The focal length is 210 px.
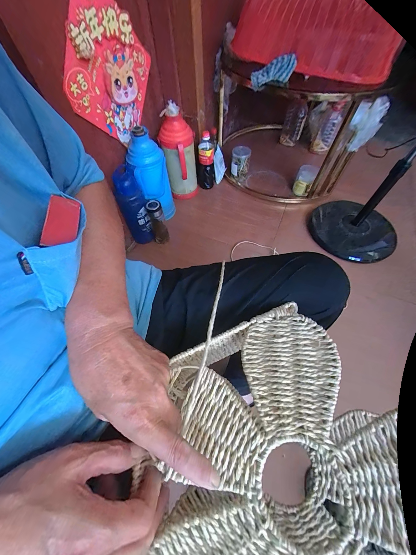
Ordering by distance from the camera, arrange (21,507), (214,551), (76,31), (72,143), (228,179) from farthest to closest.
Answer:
1. (228,179)
2. (76,31)
3. (72,143)
4. (214,551)
5. (21,507)

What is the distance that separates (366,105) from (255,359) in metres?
1.079

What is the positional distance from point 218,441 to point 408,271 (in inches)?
63.10

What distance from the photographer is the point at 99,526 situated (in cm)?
15.7

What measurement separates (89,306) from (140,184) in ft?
2.451

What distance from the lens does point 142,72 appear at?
0.731m

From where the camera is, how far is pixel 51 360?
0.207 metres

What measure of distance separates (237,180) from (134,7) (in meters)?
0.710

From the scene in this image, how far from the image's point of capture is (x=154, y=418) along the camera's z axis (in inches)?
7.33

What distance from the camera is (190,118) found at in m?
0.897

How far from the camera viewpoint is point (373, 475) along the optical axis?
0.193 m

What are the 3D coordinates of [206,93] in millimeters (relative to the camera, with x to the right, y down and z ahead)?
(-5, -798, 900)

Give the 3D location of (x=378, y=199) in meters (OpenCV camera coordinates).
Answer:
(0.694, -0.317, 0.846)

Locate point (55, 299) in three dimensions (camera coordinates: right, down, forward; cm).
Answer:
(-15.1, 2.2, 20.6)

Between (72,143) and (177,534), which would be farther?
(72,143)

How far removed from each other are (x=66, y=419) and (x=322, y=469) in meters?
0.319

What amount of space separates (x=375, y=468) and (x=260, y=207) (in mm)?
1024

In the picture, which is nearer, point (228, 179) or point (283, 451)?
point (283, 451)

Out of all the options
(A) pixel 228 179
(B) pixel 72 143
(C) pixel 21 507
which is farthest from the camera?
(A) pixel 228 179

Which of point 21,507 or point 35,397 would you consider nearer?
point 21,507

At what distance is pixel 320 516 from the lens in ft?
0.822

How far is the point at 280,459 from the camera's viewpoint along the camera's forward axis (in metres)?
0.559

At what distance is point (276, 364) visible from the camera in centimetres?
25.7
